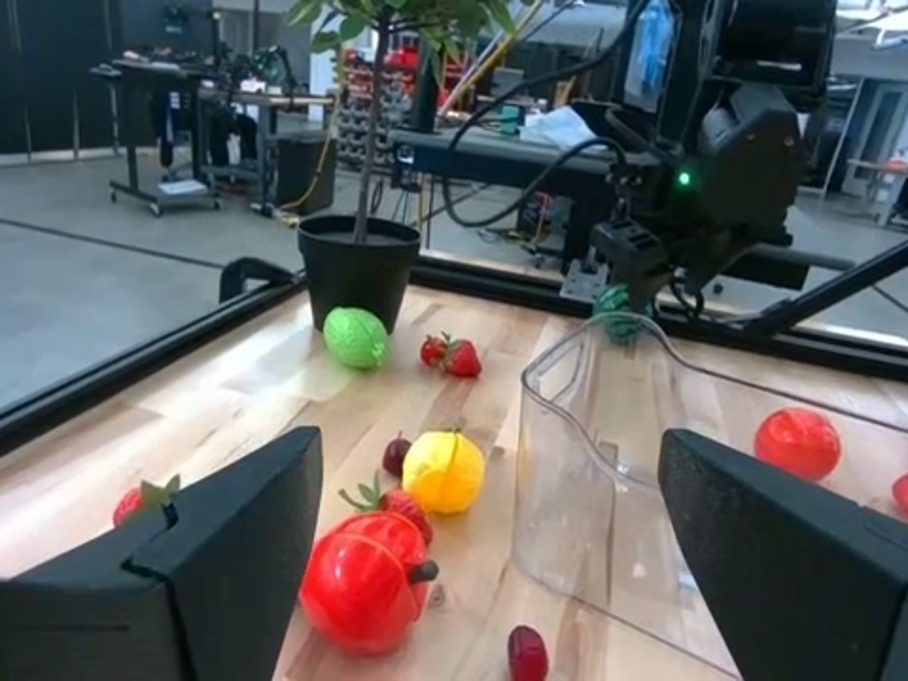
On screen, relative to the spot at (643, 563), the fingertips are higher.
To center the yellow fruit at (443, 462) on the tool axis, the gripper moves 0.8 cm to the left and 13.3 cm down.
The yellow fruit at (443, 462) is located 25.8 cm from the end effector's fingertips.
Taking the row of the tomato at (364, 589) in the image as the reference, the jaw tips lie above it.
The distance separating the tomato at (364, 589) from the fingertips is 17.3 cm.
